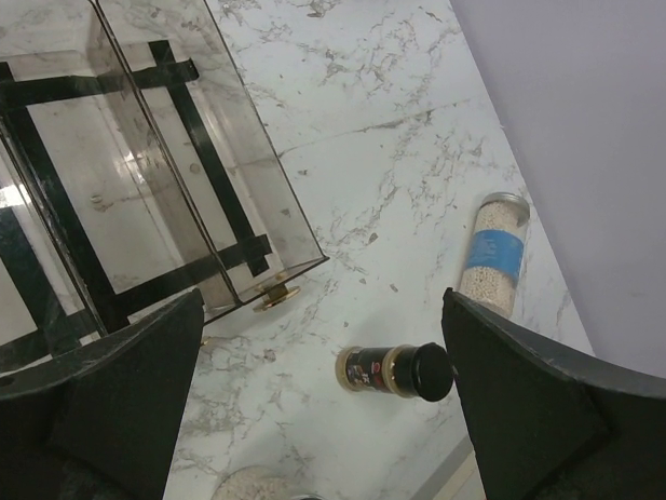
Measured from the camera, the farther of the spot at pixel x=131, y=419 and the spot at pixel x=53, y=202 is the spot at pixel x=53, y=202.
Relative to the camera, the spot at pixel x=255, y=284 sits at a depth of 35.5 cm.
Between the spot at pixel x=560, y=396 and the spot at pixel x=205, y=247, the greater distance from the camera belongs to the spot at pixel x=205, y=247.
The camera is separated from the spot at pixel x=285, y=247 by 37.8 cm.
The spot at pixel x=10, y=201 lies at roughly 27.0 cm from the camera.
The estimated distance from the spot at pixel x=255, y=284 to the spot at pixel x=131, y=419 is 26.0 cm.
